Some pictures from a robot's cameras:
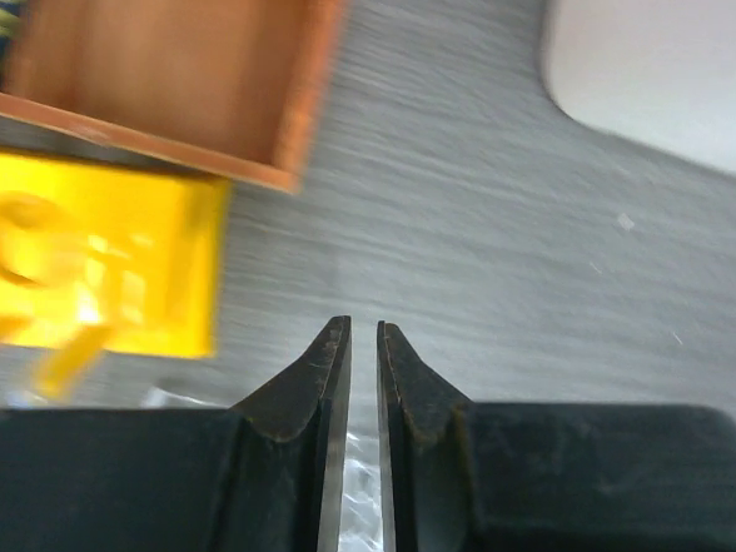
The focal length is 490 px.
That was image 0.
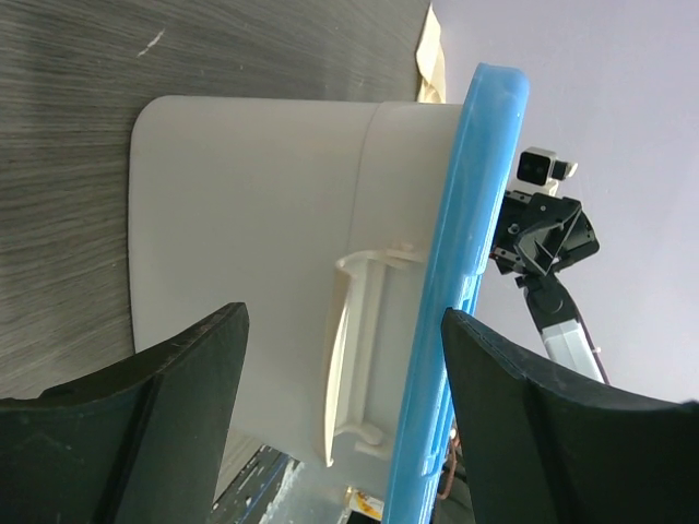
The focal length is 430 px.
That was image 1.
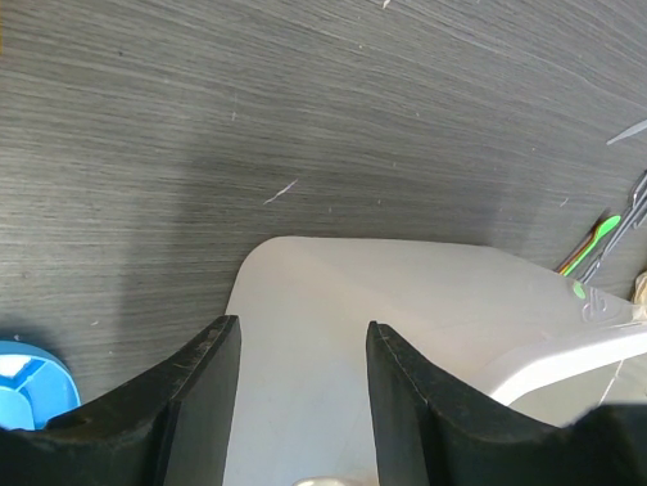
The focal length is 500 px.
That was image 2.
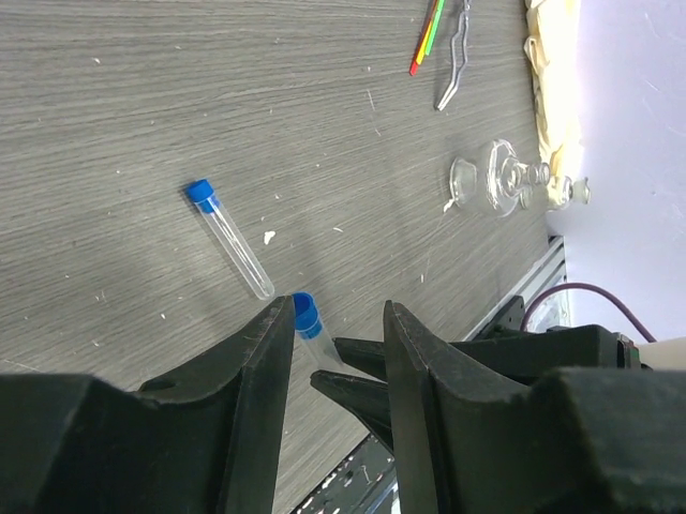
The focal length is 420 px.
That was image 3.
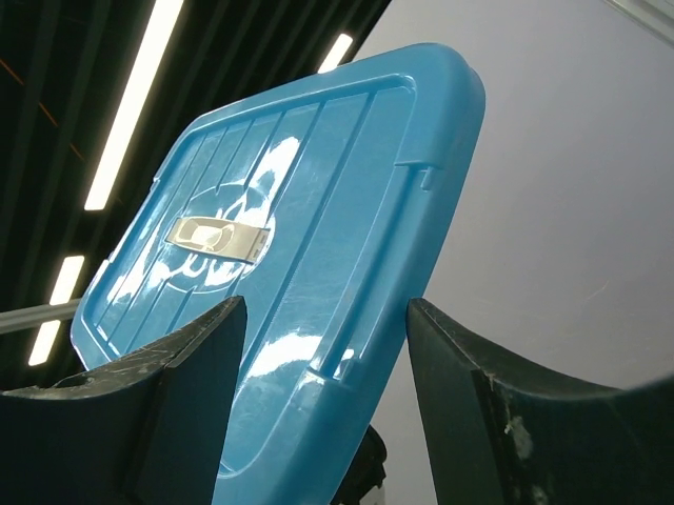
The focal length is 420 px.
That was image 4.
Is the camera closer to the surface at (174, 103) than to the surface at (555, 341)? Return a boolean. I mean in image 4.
false
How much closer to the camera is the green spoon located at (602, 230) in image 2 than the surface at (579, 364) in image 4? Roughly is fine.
9 cm
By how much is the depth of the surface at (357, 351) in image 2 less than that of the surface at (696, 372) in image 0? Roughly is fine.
6 cm
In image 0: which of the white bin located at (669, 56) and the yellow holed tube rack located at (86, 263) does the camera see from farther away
the white bin
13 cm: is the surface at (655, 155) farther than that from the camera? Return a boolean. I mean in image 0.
true
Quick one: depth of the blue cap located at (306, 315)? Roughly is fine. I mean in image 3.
17 cm
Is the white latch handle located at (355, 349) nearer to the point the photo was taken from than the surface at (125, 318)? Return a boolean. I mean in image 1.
true
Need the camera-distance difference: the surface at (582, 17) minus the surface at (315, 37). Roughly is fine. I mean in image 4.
-175 cm
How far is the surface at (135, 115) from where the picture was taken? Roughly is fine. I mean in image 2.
24 cm
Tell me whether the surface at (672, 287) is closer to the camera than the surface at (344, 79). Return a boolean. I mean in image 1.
false
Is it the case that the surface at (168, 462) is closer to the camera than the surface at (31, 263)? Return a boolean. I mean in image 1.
true
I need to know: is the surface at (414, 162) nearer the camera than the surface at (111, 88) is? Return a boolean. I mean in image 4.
true
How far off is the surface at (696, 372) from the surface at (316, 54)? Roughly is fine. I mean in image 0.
27 cm
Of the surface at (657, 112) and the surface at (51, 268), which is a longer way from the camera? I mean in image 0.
the surface at (657, 112)
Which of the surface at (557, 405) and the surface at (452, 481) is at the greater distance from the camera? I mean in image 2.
the surface at (557, 405)
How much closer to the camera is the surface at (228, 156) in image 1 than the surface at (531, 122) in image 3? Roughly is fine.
40 cm
